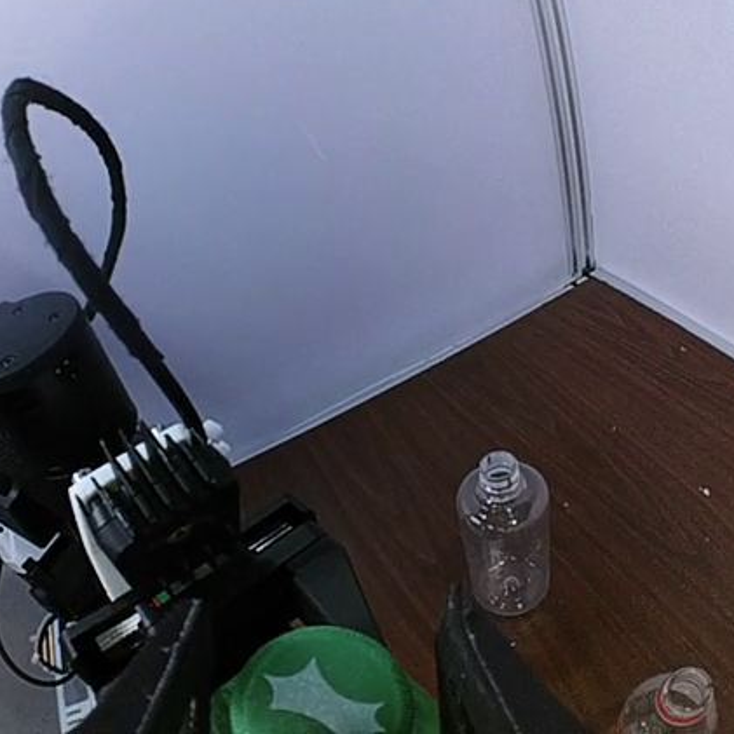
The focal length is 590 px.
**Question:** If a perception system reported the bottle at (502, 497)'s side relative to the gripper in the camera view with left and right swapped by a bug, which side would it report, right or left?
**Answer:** left

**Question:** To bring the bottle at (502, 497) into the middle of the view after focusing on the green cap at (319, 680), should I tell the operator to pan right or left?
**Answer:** right

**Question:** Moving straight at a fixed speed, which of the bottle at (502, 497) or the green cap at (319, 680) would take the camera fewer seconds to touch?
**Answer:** the green cap

